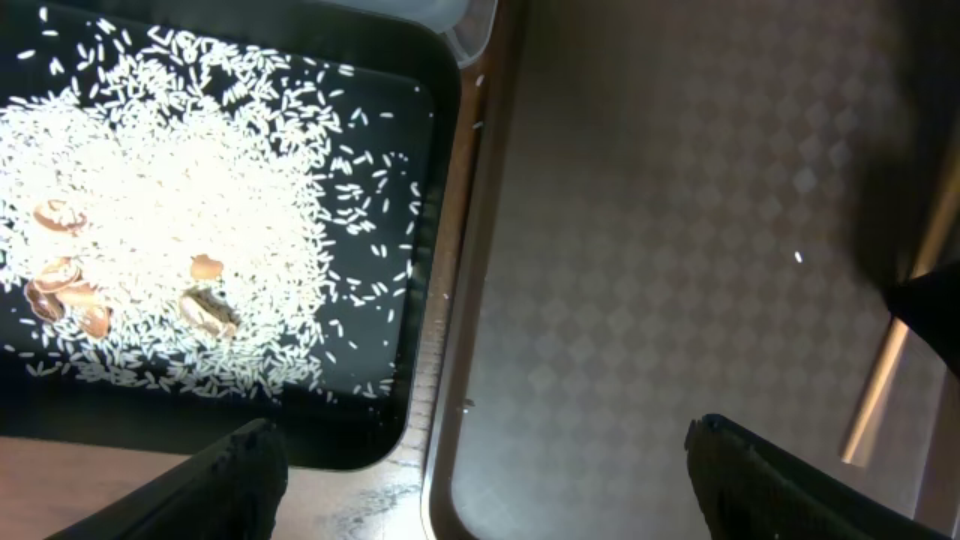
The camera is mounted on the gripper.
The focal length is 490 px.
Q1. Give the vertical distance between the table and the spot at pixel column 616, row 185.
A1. around 0 mm

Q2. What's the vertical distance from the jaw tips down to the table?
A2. around 149 mm

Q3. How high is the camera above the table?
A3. around 241 mm

